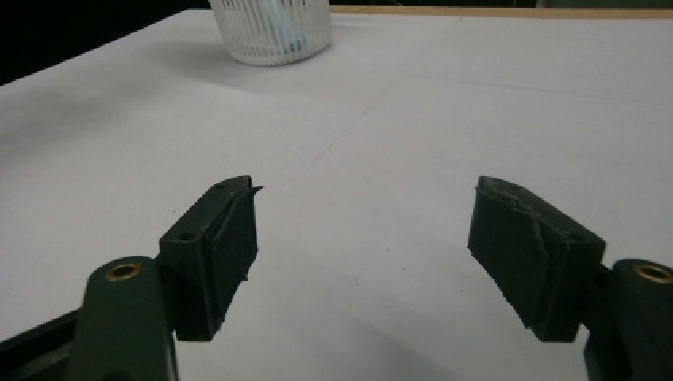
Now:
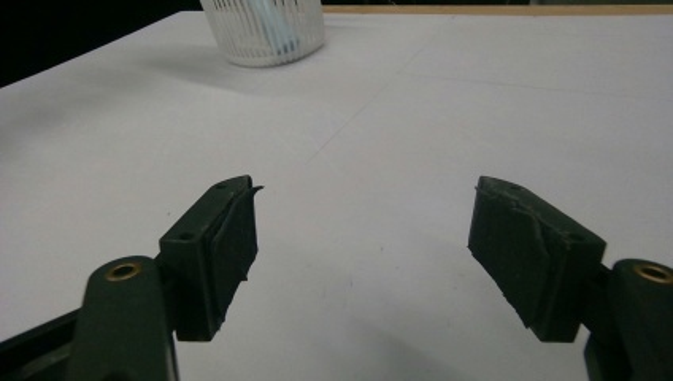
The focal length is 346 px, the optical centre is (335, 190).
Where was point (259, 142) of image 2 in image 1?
[264, 141]
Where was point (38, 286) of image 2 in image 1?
[42, 281]
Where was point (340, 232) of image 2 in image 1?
[344, 233]
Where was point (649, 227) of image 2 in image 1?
[659, 234]
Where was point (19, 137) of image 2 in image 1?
[26, 132]
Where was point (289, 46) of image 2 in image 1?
[296, 46]
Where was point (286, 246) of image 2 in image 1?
[290, 246]
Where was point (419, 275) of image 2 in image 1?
[424, 277]
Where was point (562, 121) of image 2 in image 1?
[570, 124]
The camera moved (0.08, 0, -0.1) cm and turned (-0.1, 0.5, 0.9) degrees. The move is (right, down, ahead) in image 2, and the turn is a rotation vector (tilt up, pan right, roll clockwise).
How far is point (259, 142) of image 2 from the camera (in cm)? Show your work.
Same point in image 1: (264, 141)
Lens distortion: small
Without the rotation = (264, 141) rotated by (0.1, -0.5, -0.9) degrees = (260, 141)
Disparity in x = 260 − 259 = 1 px, too small to triangulate
Estimated depth ≈ 25.1 cm
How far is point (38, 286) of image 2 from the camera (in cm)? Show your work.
Same point in image 1: (42, 281)
Lens distortion: small
Without the rotation = (42, 281) rotated by (0.1, -0.5, -0.9) degrees = (38, 286)
Disparity in x = 38 − 38 = 0 px, too small to triangulate
Estimated depth ≈ 18.2 cm
